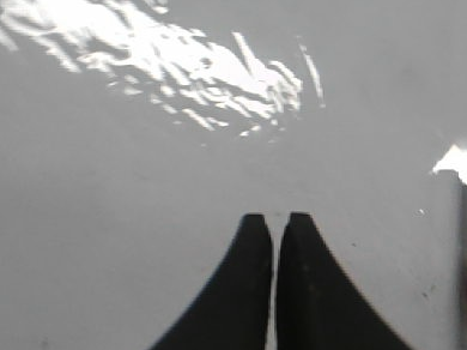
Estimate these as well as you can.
How far must I translate sideways so my jaws align with the board located at (135,281)?
Options: 5.2 centimeters left | 5.2 centimeters right
Answer: 5.2 centimeters left
distance from camera to the board located at (135,281)?
Options: 22.5 centimeters | 152.8 centimeters | 80.7 centimeters | 42.6 centimeters
Answer: 22.5 centimeters
